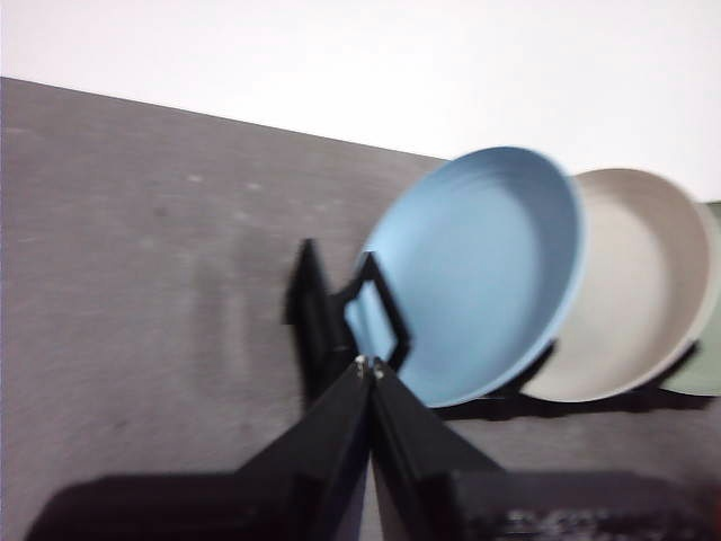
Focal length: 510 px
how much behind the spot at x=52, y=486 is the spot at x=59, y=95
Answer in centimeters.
Looks like 36.5 cm.
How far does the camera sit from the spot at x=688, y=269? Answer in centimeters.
About 36.2 cm from the camera.
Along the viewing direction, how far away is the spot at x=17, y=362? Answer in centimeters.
Approximately 32.0 cm.
